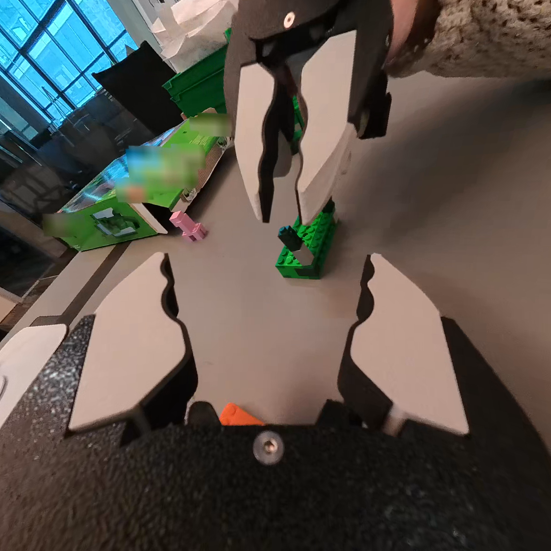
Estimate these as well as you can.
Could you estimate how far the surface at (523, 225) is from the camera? 15.5 cm or so.
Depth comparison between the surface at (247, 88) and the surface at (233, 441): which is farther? The surface at (247, 88) is deeper.
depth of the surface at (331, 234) 21.5 cm from the camera.
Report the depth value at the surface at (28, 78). Roughly 369.8 cm.
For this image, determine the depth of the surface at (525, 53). I'd say 17.2 cm.
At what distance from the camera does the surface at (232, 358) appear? The depth is 18.8 cm.
